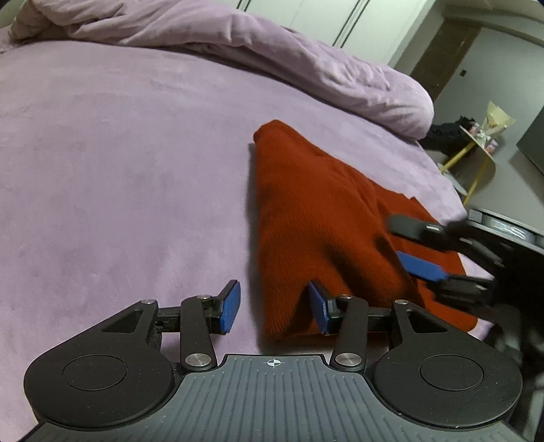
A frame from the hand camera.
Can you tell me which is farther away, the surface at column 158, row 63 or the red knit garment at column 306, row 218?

the surface at column 158, row 63

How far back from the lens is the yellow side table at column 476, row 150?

64.9 inches

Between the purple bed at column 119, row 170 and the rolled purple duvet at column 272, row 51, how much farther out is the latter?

14.1 inches

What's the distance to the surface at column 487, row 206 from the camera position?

59.7 inches

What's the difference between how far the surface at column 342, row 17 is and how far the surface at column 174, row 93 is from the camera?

39.8 inches

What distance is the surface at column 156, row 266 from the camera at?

6.6 inches

